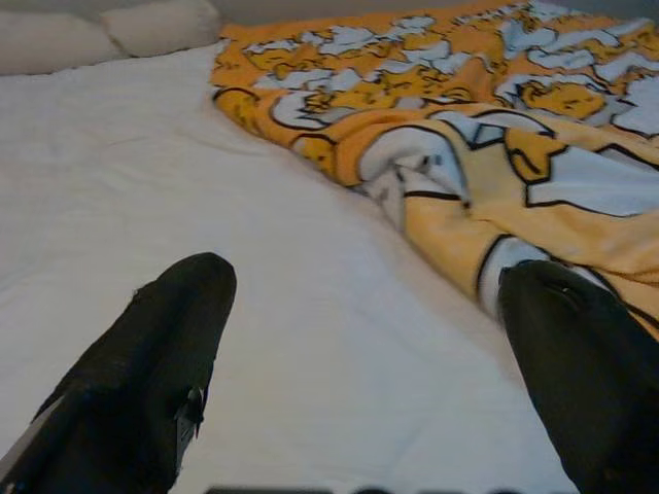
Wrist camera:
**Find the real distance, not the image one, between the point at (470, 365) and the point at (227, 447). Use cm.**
17.0 centimetres

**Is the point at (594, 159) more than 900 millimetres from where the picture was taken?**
No

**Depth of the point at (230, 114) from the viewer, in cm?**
66.6 centimetres

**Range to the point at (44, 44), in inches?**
39.8 inches

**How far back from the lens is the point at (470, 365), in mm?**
290 millimetres

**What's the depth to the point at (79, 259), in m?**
0.428 metres

